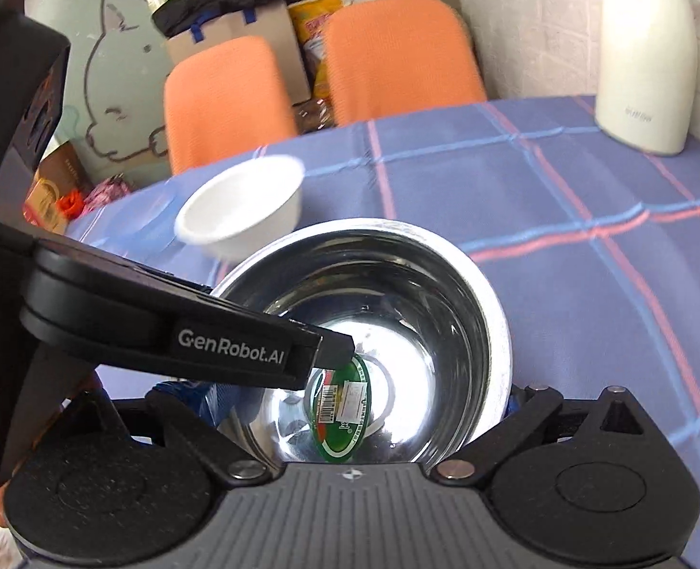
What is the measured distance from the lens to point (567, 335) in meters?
0.174

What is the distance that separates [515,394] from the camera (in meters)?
0.093

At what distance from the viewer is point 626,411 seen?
0.222 ft

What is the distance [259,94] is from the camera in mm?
728

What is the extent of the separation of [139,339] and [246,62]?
0.846 meters

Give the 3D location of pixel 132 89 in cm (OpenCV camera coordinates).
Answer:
(-90.6, -80.1, 111.7)

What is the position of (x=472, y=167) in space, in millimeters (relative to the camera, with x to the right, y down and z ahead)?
(113, -107, 304)

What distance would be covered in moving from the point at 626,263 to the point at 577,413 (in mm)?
180

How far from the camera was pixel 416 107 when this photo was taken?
765 mm

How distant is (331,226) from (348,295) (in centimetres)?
3.4

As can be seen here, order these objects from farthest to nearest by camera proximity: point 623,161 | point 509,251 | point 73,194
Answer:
point 73,194
point 623,161
point 509,251

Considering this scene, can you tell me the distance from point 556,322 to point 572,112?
332 millimetres

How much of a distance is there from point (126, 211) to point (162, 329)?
18.82 inches

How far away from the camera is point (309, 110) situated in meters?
1.004

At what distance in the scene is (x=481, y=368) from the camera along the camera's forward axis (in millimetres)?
111

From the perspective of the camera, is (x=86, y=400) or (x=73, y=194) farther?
(x=73, y=194)

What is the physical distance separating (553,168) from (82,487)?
1.187 ft

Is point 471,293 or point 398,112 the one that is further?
point 398,112

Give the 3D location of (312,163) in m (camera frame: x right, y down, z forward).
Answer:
(-0.041, -0.132, 0.374)

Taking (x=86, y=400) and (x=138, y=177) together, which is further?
(x=138, y=177)

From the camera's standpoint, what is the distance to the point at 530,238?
0.230 meters

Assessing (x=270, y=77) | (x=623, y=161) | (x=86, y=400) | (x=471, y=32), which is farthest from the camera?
(x=471, y=32)

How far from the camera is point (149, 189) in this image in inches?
18.32
